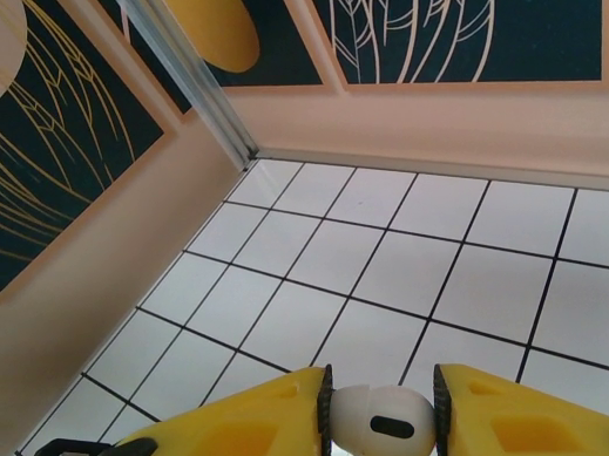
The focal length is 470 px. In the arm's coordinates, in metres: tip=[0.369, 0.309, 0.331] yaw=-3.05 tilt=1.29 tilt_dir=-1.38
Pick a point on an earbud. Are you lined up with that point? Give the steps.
Earbud: at (383, 426)
Going straight down, the gripper lands at: (384, 391)
Offset right in the picture ≈ -0.001 m
Offset up in the picture ≈ -0.007 m
Picture right, in the arm's axes = (cos(yaw), sin(yaw)) = (cos(-3.05), sin(-3.05)) = (-0.996, -0.091)
Picture up, in the arm's axes = (-sin(yaw), cos(yaw)) = (0.091, -0.996)
Move = offset right × picture right + offset up × picture up = -0.001 × (-0.996, -0.091) + (-0.007) × (0.091, -0.996) = (0.000, 0.007) m
New position = tip + move = (0.369, 0.309) + (0.000, 0.007) = (0.369, 0.316) m
Distance to move = √(0.000² + 0.007²) = 0.007 m
Lined up (within 0.02 m)? 0.007 < 0.02, so yes
